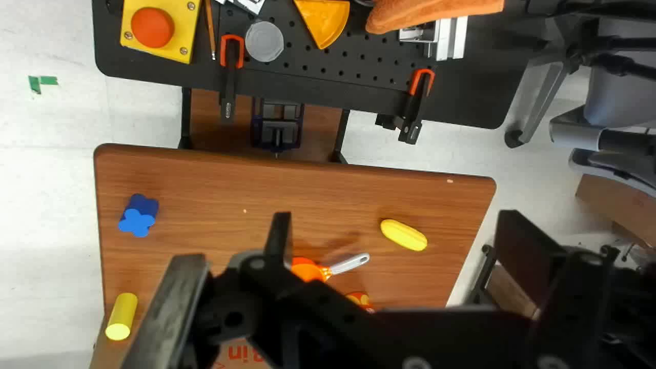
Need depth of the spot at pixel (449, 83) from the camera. 54.4 cm
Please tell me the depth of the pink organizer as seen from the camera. I can't tell, because I don't see any pink organizer.
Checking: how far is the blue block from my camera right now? 46.4 cm
